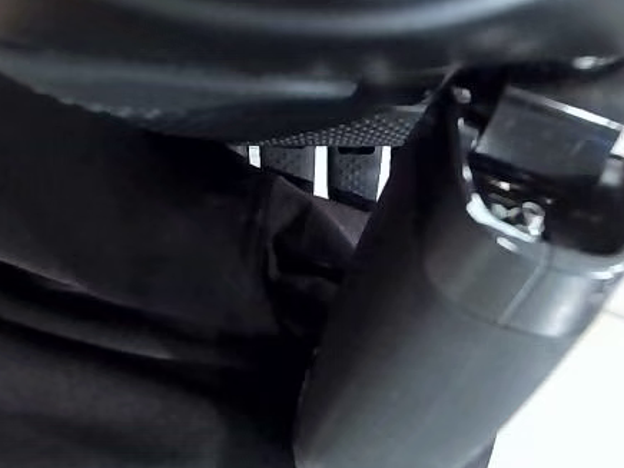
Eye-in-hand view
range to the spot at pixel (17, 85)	9 centimetres
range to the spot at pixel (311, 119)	7 centimetres
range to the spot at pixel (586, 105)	5 centimetres
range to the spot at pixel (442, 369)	6 centimetres
